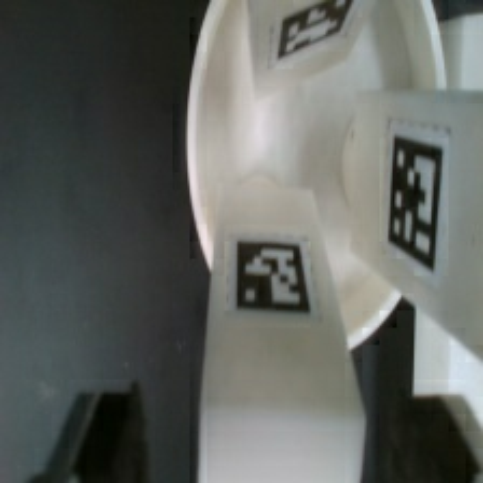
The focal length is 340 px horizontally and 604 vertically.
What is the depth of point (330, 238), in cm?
16.4
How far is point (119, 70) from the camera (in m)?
0.160
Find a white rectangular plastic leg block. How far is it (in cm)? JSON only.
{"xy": [274, 324], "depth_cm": 9.0}
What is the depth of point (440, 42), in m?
0.141
